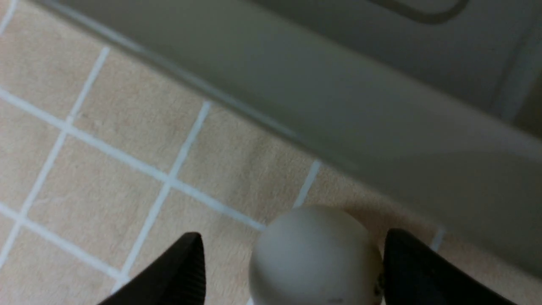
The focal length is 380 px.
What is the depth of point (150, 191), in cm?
14.7
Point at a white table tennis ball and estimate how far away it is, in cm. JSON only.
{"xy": [315, 259], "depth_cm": 10.1}
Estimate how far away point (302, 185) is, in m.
0.140
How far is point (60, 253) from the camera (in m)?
0.148
